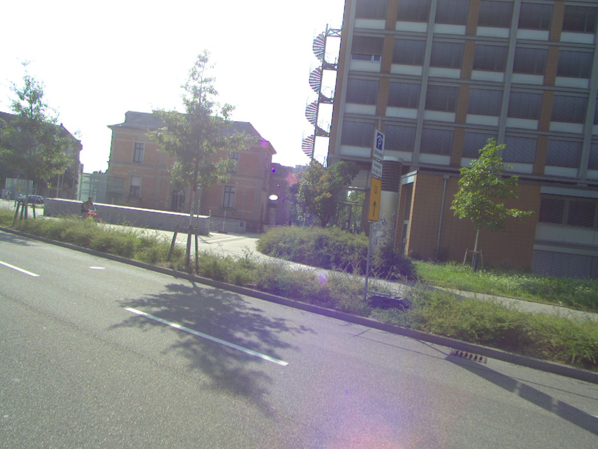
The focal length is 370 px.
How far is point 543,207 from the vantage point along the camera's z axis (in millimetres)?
19840

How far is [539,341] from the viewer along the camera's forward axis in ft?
22.1

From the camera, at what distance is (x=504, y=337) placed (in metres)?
6.05

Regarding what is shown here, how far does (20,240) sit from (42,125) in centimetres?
655

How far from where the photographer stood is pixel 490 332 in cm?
662

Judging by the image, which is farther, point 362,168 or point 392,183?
point 362,168

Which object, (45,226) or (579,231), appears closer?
(45,226)

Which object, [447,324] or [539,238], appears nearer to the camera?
[447,324]

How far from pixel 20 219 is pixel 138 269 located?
10.9m

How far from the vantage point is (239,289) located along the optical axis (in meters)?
8.44

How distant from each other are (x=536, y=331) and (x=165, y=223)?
81.9 feet

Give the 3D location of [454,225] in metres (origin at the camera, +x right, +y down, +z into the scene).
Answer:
(8.41, 0.06, 20.16)

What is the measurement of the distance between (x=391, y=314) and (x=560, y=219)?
20371 mm

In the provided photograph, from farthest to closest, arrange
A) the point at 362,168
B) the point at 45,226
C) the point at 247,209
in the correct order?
the point at 247,209
the point at 362,168
the point at 45,226

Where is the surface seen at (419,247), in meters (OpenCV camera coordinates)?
(6.62, 1.24, 20.37)

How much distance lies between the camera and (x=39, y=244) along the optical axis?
492 inches

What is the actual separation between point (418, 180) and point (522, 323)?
49.4 ft

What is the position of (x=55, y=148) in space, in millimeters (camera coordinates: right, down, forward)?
(-11507, -3448, 17327)

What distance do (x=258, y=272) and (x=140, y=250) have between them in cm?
566

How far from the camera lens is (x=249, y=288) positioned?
8727mm

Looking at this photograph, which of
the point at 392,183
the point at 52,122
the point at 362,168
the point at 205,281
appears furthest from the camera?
the point at 362,168

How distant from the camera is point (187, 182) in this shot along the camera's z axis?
10533 mm

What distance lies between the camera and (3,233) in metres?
14.9
